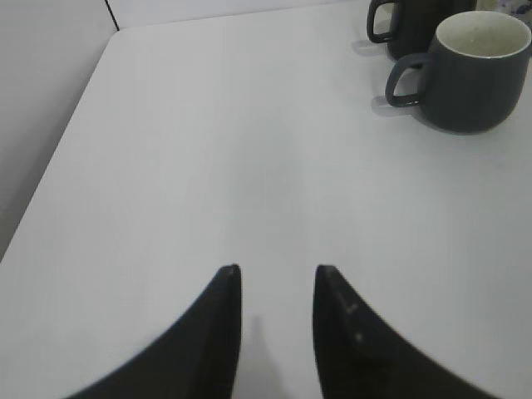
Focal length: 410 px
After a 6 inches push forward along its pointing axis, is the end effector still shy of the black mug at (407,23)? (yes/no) yes
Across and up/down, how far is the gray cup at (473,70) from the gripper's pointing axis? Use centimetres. right by 16.6 centimetres, then up by 4.3 centimetres
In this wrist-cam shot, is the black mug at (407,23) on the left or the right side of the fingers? right
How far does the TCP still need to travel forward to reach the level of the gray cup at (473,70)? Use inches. approx. 9.9 inches
